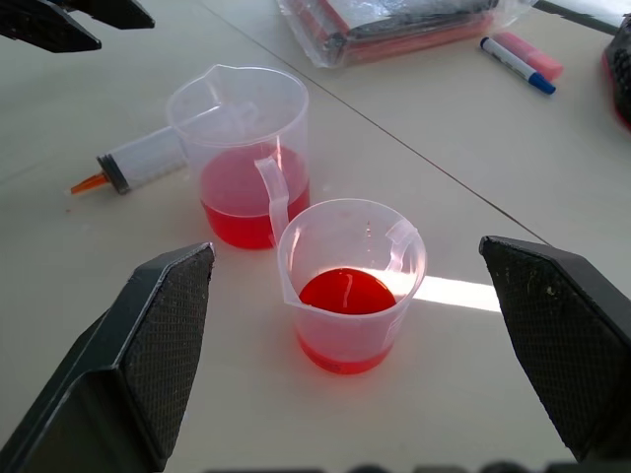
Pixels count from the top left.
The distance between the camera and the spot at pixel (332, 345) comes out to 0.209 m.
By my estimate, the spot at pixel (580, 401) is 0.066 m from the camera.
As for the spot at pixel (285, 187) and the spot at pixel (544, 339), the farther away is the spot at pixel (285, 187).
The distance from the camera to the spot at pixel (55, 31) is 0.231 m.
